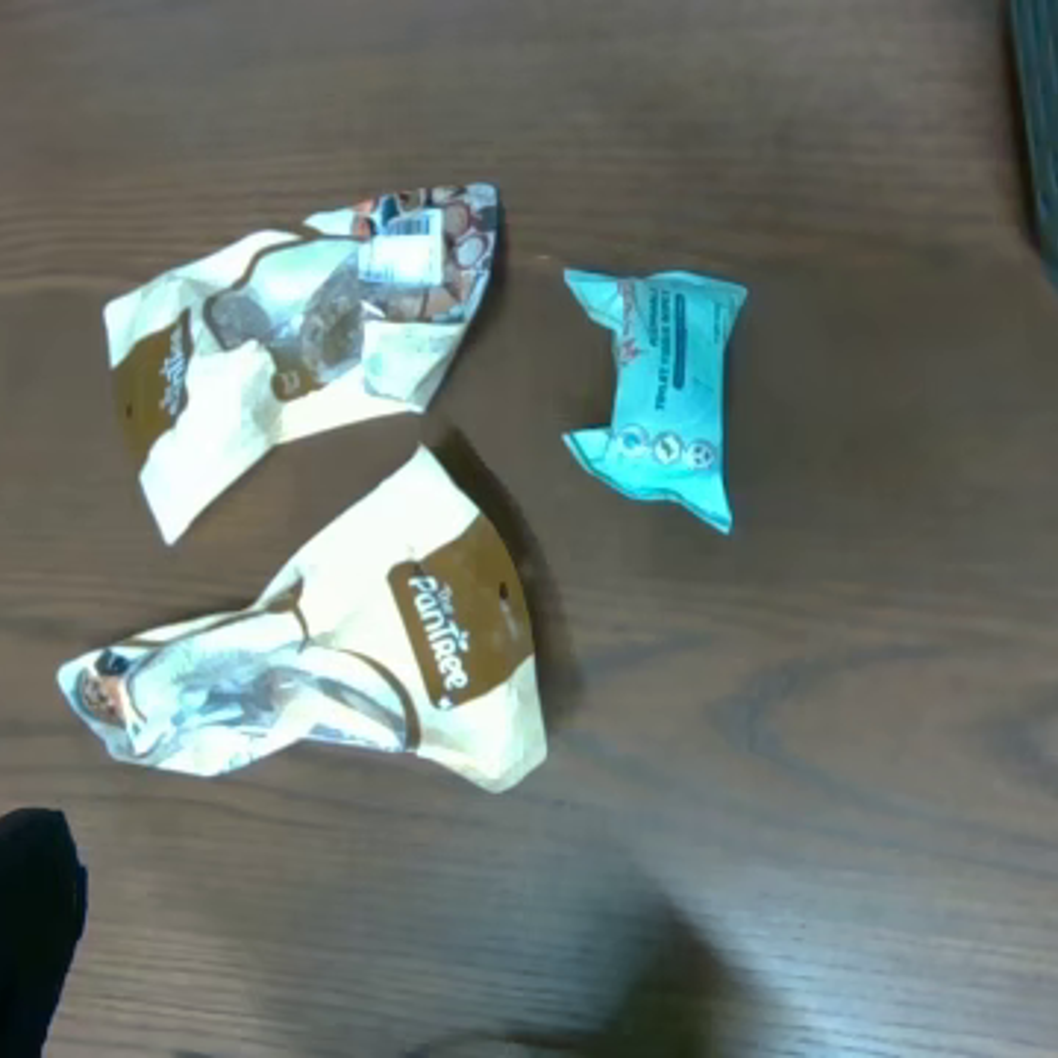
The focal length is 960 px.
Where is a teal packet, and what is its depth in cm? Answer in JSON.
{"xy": [656, 454], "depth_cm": 40.4}
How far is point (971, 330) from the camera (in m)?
0.436
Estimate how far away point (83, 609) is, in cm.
48.7
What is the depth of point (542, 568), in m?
0.447
